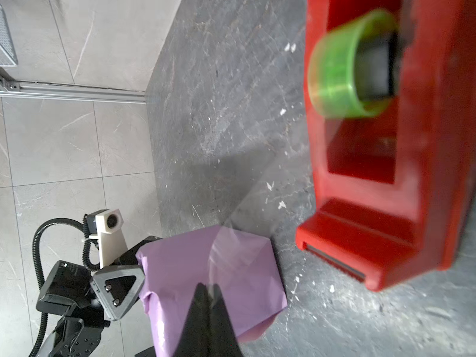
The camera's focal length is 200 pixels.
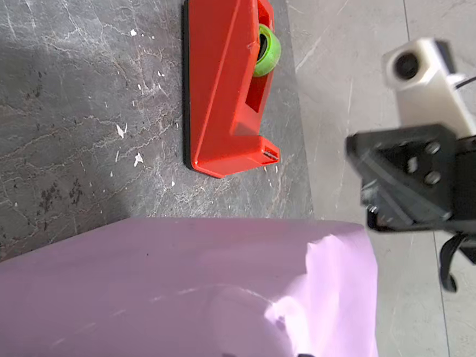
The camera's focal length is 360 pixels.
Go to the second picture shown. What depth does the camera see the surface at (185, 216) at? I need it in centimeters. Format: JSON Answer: {"answer_cm": 30.2}
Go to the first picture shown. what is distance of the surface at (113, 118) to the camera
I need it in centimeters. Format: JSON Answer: {"answer_cm": 70.7}
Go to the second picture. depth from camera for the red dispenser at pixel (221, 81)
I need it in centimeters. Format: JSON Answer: {"answer_cm": 30.7}
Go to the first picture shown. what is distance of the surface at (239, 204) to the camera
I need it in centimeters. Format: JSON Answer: {"answer_cm": 28.7}
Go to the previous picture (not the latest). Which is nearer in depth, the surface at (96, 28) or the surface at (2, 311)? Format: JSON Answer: {"answer": "surface at (96, 28)"}
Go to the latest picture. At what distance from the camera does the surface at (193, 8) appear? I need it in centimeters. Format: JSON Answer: {"answer_cm": 32.8}
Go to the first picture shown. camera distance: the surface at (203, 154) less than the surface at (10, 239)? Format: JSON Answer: {"answer": true}
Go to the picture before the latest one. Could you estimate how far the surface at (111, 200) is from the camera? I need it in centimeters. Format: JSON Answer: {"answer_cm": 69.1}
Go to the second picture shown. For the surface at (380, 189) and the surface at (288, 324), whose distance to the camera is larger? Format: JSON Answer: {"answer": "surface at (380, 189)"}
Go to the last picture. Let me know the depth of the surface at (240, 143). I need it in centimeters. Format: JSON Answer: {"answer_cm": 30.1}
